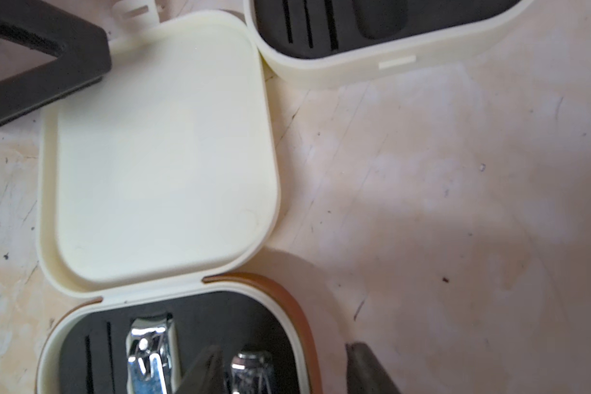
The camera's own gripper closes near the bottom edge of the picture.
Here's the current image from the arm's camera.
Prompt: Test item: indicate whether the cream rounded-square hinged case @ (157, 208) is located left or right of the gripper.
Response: left

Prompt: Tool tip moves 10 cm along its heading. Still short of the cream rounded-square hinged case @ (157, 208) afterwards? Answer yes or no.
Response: no

